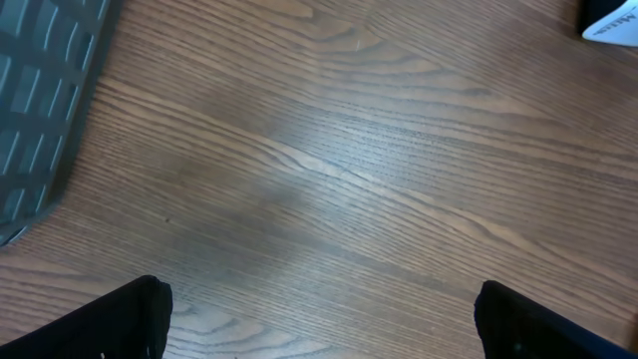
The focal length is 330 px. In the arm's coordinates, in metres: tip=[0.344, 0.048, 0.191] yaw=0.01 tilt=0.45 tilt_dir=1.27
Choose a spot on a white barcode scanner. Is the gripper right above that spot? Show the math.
White barcode scanner: pixel (608, 24)
Where the gripper would land: (287, 211)
Offset right in the picture: about 0.290 m
Offset up in the picture: about 0.175 m
Picture right, in the arm's axes = (cos(yaw), sin(yaw)) = (cos(0.01), sin(0.01)) = (1.000, 0.010)
Picture up, in the arm's axes = (-sin(yaw), cos(yaw)) = (-0.010, 1.000)
Move = offset right * picture right + offset up * picture up = 0.290 * (1.000, 0.010) + 0.175 * (-0.010, 1.000) = (0.288, 0.178) m
New position = tip + move = (0.344, 0.048) + (0.288, 0.178) = (0.632, 0.226) m
Distance to move = sqrt(0.288^2 + 0.178^2) = 0.339 m
Lined up (within 0.02 m)? 0.339 >= 0.02, so no
